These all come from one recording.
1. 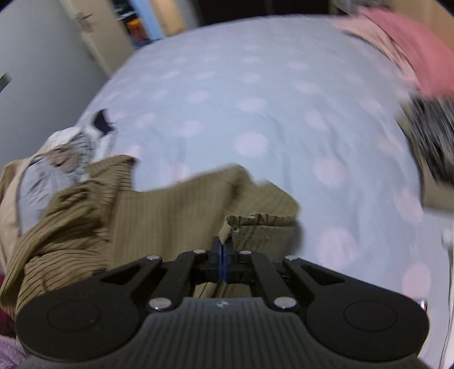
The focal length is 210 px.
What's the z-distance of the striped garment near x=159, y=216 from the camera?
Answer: 36.1cm
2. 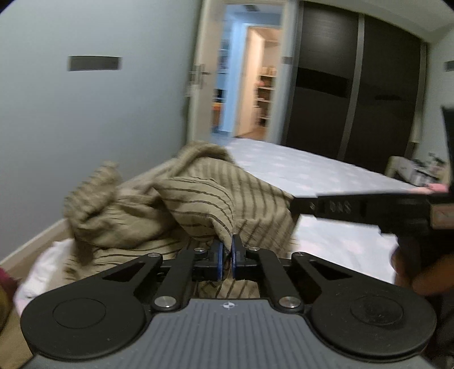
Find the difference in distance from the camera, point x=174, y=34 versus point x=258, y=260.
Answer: 133.5cm
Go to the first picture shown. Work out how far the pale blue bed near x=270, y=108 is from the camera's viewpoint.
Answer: 50.1cm
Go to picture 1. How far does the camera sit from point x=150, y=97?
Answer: 70.3cm
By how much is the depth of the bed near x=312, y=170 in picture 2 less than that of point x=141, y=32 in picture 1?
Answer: 135.8cm
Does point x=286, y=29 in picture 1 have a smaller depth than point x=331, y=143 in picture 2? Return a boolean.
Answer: True
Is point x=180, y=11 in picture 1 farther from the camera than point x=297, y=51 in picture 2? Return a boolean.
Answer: False
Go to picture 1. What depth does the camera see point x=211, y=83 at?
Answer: 63.6cm
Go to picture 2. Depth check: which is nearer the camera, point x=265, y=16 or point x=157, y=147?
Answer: Point x=157, y=147
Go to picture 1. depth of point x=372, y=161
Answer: 35.3cm
